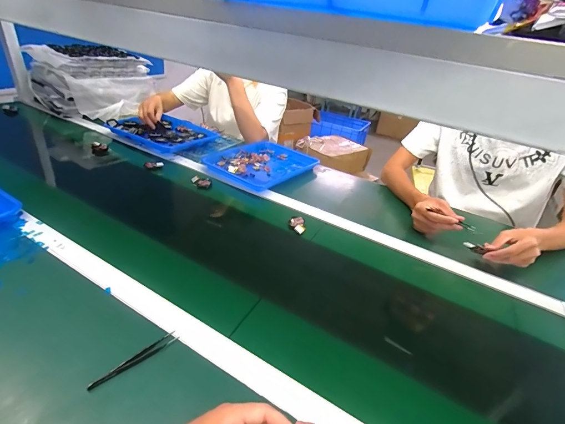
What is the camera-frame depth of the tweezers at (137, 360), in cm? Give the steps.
Opposite edges: (87, 390), (174, 336)
Actual span across the view: about 13.6 cm
Span in the image = sqrt((174 - 87)^2 + (390 - 336)^2) = 102 px
Focal length: about 310 px
Depth = focal length * actual span / span in the image = 310 * 13.6 / 102 = 41.3 cm
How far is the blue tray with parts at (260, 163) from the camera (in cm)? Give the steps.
Opposite edges: (202, 159), (318, 164)
Actual span across the view: about 38.2 cm
Span in the image = sqrt((318 - 202)^2 + (164 - 159)^2) = 116 px
Depth = focal length * actual span / span in the image = 310 * 38.2 / 116 = 102.1 cm
